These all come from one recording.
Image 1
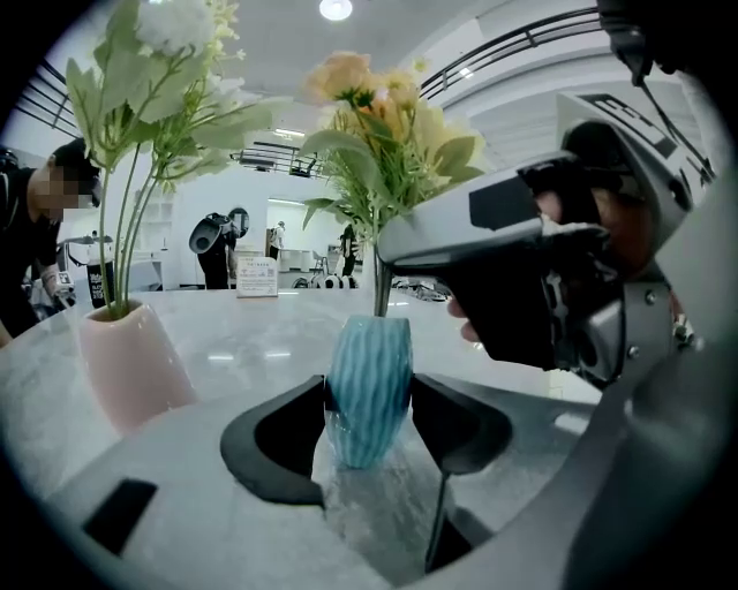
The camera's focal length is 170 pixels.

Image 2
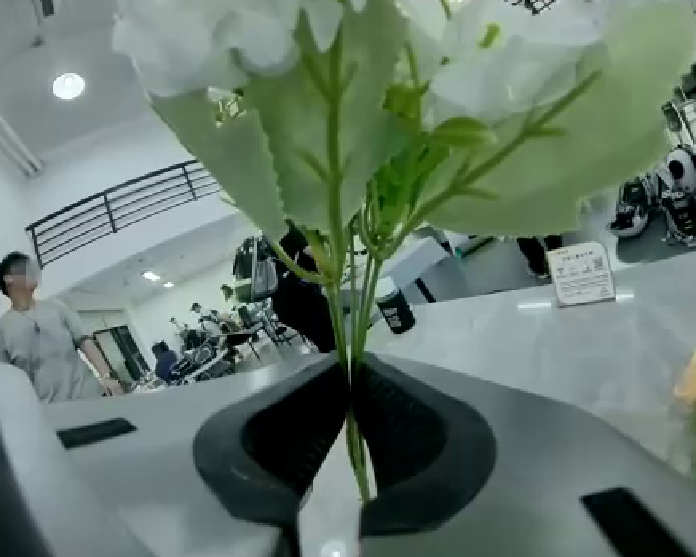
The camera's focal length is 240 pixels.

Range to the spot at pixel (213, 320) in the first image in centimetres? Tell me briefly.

Approximately 27.6 centimetres.

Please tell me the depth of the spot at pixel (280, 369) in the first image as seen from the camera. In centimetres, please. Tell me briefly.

The depth is 19.7 centimetres.

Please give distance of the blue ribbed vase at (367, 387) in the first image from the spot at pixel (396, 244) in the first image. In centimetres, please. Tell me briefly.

Around 7.2 centimetres, point to point.

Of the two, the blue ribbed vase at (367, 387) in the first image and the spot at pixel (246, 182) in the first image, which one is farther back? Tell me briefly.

It would be the spot at pixel (246, 182) in the first image.

